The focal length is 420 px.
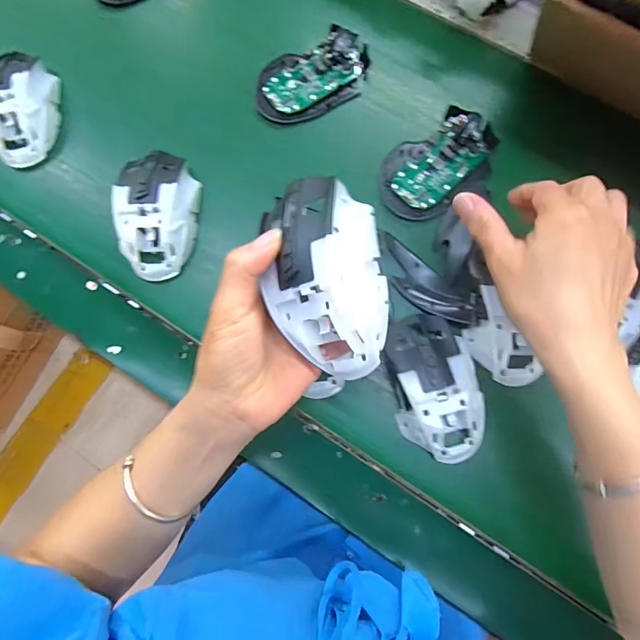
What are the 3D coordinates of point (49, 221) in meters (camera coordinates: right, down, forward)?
(-0.251, -0.091, 0.392)

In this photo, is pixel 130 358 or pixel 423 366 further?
pixel 130 358

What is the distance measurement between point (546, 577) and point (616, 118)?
433 millimetres

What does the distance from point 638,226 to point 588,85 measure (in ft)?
0.460

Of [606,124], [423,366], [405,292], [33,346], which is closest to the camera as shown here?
[423,366]

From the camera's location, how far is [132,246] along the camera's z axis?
1.178 ft

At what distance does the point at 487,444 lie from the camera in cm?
35.3

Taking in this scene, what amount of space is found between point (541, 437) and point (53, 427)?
1.117 metres

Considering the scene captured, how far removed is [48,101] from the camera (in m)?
0.395

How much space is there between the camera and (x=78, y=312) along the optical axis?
37.1 cm

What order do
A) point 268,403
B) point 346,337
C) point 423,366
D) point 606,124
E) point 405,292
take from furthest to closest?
point 606,124, point 405,292, point 423,366, point 268,403, point 346,337

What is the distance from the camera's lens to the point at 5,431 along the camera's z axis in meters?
1.059

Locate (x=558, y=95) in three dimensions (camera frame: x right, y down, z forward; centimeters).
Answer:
(24.5, -23.0, 43.3)

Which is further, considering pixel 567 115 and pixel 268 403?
pixel 567 115

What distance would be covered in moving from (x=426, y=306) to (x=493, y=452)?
13.3cm

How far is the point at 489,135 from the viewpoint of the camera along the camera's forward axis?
0.382m

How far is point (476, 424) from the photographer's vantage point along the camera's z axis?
325 mm

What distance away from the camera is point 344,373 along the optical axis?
0.817 ft

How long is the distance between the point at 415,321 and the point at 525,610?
235 millimetres

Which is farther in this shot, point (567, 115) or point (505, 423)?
point (567, 115)

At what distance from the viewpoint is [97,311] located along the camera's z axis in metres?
0.371

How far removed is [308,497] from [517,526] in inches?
6.59

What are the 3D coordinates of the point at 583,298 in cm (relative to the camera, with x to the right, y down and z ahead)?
(14.6, -1.2, 23.4)
